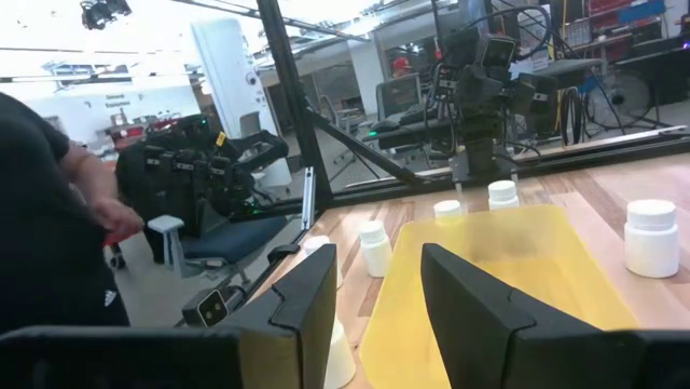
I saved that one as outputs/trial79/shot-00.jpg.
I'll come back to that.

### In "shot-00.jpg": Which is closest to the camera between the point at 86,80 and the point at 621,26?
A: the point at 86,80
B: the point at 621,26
B

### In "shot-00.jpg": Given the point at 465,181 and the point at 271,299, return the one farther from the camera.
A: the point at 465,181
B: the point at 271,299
A

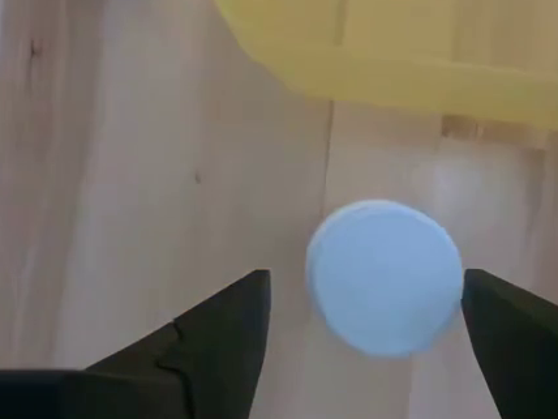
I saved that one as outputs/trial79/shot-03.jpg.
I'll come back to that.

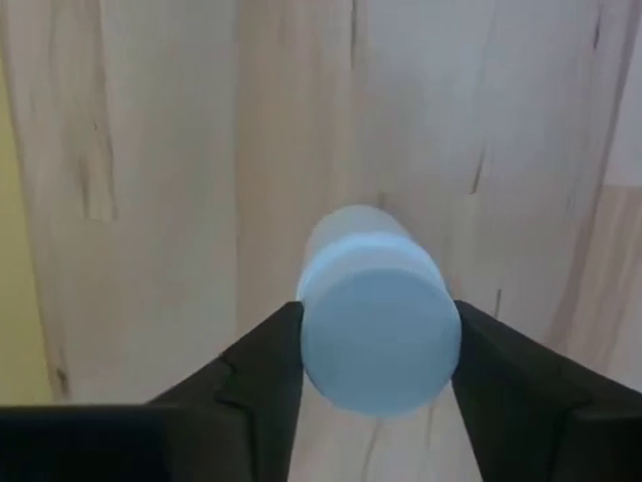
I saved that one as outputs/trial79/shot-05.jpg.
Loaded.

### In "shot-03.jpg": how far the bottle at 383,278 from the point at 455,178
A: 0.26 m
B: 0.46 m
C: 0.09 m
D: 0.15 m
C

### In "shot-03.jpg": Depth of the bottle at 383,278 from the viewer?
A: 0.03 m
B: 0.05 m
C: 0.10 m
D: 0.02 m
C

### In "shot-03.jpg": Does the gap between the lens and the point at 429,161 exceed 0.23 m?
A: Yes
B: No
B

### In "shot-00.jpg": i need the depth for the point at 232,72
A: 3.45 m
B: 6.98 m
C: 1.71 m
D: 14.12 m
A

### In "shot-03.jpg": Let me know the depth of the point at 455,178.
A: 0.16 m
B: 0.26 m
A

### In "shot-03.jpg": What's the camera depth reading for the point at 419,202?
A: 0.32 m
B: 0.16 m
B

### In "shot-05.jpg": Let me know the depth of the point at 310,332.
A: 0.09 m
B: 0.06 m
A

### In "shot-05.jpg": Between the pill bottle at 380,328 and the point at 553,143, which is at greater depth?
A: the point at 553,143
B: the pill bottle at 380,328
A

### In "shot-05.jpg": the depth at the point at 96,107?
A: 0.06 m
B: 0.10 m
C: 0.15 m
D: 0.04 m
C

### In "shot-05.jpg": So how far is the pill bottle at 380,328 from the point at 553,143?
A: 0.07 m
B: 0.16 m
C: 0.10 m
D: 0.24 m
C

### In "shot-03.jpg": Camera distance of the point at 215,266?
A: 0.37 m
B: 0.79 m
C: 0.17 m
C

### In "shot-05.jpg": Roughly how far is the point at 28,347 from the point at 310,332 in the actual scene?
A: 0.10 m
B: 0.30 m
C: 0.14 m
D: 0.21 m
C

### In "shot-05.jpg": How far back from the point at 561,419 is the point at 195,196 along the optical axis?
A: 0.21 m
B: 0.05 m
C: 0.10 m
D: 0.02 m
C

